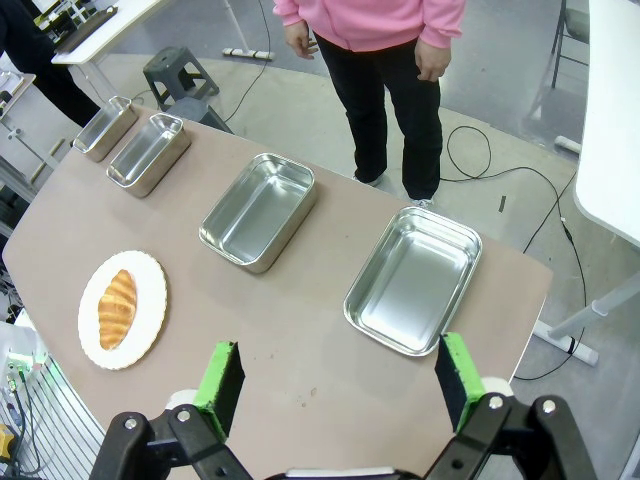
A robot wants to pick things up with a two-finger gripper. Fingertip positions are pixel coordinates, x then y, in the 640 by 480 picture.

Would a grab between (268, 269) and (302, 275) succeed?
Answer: No

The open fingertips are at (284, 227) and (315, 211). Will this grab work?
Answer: No

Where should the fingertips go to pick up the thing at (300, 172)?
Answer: [[215, 269], [238, 245]]

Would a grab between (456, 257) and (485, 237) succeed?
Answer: Yes

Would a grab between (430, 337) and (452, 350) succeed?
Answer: No

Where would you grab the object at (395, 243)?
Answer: [[365, 250], [396, 263]]

